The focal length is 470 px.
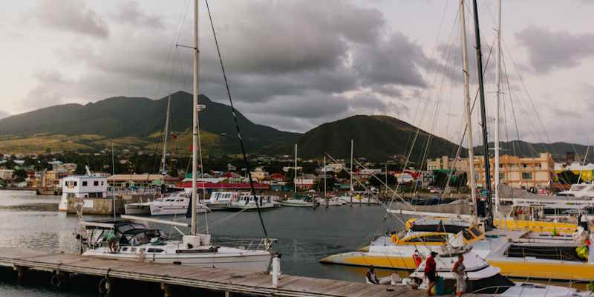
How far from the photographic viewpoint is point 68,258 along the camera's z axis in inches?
1115

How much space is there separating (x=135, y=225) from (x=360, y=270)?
620 inches

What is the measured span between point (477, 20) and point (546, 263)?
836 inches

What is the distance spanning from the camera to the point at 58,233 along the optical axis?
58.4 m

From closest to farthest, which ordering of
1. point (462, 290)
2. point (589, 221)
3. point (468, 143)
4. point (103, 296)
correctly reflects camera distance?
point (462, 290) < point (103, 296) < point (468, 143) < point (589, 221)

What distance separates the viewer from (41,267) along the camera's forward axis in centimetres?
2725

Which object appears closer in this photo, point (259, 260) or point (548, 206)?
point (259, 260)

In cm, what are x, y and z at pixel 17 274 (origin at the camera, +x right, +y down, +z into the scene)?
(-1818, 818, 3062)

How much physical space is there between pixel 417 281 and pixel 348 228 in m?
48.5

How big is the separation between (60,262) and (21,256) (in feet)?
13.3

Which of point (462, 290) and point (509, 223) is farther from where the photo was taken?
point (509, 223)

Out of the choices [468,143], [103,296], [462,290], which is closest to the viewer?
[462,290]

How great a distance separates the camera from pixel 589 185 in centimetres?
4991

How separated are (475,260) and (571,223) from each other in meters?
27.7

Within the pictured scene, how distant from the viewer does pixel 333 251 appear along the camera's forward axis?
4500 centimetres

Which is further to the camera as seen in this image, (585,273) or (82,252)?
(82,252)

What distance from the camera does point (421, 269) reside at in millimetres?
20234

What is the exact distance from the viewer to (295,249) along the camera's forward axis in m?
45.8

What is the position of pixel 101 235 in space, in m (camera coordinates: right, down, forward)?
(-12.87, 5.74, 30.98)

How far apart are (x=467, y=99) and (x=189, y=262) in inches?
811

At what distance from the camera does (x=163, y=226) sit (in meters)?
68.1

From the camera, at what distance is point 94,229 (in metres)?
31.3

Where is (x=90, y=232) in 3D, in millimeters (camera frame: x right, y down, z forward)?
(-13711, 5608, 31344)
